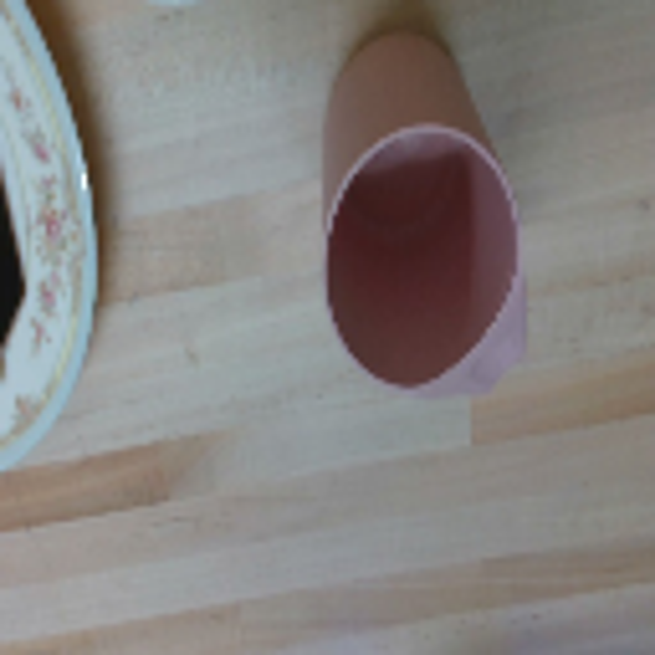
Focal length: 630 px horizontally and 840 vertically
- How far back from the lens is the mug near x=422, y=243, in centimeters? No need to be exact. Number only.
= 33
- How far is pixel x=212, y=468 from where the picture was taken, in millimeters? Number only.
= 405
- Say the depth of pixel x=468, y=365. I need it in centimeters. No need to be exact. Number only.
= 27
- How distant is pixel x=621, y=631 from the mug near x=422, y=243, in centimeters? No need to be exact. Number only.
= 29
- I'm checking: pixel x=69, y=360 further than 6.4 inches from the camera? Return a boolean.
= true
